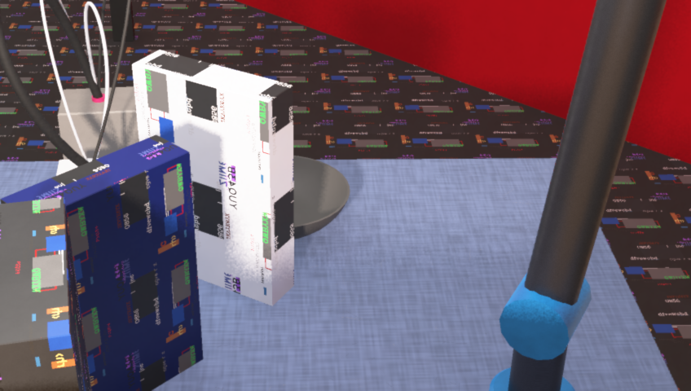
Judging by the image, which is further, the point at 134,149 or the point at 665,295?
the point at 665,295

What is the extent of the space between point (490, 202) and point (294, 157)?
0.932ft

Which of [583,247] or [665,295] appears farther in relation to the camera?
[665,295]

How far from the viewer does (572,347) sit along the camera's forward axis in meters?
1.182

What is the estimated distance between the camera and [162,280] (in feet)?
3.458

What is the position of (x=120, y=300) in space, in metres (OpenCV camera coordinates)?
(-0.223, 0.104, 1.019)

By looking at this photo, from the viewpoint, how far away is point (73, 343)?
0.729 metres

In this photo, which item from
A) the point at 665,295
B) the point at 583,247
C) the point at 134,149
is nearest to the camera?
the point at 583,247

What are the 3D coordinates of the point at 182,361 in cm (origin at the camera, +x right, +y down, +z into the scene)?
(-17.8, 18.1, 112.4)

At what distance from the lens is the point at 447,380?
1.130 meters

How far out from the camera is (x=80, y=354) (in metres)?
0.811

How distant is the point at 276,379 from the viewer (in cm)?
112.6

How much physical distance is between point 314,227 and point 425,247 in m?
0.153

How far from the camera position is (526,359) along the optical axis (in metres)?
1.017

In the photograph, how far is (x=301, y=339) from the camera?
1.185m

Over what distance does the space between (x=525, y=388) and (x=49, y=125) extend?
2.018 ft

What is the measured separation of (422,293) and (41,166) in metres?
0.618

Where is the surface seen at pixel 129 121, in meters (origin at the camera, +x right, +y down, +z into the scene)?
(-0.292, -0.100, 1.390)

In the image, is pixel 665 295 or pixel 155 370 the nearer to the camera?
pixel 155 370

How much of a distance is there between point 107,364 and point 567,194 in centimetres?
48.6

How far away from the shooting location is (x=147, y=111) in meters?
1.194

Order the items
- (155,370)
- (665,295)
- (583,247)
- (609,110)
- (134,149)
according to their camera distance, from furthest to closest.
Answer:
1. (665,295)
2. (155,370)
3. (134,149)
4. (583,247)
5. (609,110)

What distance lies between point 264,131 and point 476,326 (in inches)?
13.48
